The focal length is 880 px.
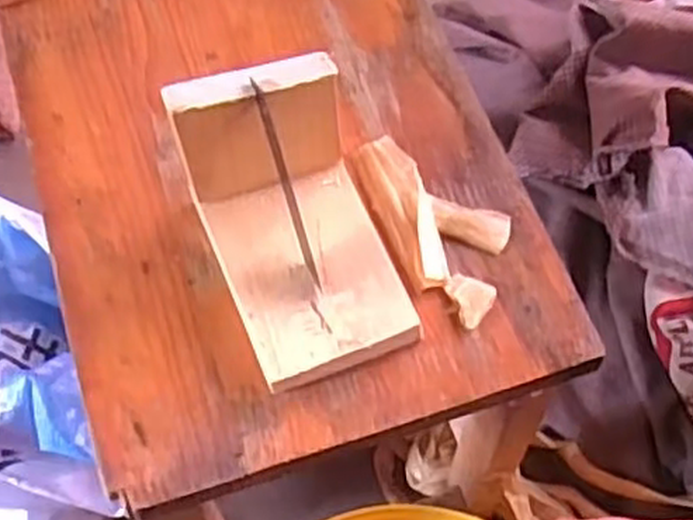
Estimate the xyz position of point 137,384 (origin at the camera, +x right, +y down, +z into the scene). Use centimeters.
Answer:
(-9.4, 5.7, 40.8)

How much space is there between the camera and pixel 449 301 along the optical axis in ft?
1.402

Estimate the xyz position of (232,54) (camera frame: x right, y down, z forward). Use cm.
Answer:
(-6.2, -11.5, 51.3)

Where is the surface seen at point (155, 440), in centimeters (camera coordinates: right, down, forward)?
(-8.3, 8.0, 39.5)

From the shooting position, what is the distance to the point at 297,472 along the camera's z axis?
81.4 centimetres

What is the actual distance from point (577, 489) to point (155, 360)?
0.403 meters

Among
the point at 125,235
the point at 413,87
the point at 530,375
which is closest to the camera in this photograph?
the point at 530,375

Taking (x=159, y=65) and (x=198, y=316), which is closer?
(x=198, y=316)

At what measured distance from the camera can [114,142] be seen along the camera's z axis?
48.1 cm

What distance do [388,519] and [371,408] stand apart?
19.6 cm

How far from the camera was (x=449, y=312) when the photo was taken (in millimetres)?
426

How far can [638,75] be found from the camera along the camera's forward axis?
69.4 centimetres

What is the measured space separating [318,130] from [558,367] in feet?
0.531

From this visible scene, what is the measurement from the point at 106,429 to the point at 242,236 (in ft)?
0.358

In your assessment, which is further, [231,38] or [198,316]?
[231,38]

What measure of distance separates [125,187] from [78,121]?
52 millimetres

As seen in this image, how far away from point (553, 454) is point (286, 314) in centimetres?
36.2

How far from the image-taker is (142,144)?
18.88 inches

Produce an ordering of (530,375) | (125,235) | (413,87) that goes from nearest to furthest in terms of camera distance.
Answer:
(530,375)
(125,235)
(413,87)

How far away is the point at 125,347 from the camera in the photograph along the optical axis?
41.8 cm

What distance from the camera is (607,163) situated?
0.670m

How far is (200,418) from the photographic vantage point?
401 mm
